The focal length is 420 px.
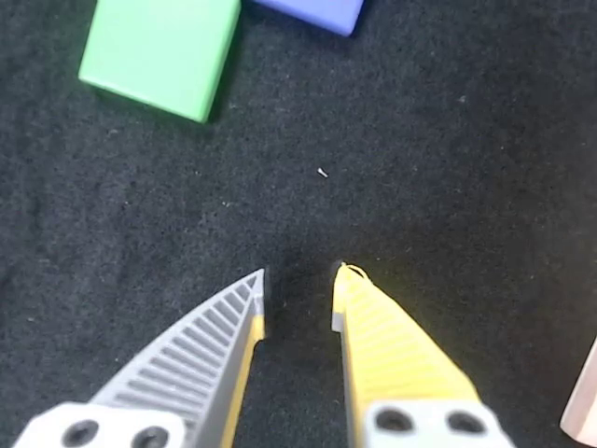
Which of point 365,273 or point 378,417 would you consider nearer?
point 378,417

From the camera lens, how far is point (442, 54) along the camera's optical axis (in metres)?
0.131

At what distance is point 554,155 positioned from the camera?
0.137 m

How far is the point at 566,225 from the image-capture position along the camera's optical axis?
139 millimetres

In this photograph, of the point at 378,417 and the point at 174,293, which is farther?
the point at 174,293

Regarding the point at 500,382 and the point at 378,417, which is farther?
the point at 500,382

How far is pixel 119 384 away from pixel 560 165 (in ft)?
0.462

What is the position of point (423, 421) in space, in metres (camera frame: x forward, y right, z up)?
(0.072, 0.023, -0.034)

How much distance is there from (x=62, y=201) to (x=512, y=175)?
0.140 metres

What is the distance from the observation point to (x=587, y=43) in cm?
13.4

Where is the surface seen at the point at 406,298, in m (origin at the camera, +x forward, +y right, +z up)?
(0.139, 0.038, -0.026)

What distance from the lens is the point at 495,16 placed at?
131 millimetres

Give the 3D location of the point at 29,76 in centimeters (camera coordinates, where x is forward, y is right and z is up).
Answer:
(12.4, -7.6, 4.2)

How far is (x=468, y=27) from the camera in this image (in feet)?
0.430

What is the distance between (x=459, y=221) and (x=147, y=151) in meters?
0.100

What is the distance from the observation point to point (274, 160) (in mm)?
131

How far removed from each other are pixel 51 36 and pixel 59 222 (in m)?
0.054

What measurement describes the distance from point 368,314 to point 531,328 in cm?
7.1

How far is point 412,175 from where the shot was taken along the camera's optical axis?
0.134 meters

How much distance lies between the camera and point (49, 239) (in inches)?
5.11

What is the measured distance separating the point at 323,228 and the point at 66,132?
3.24 inches
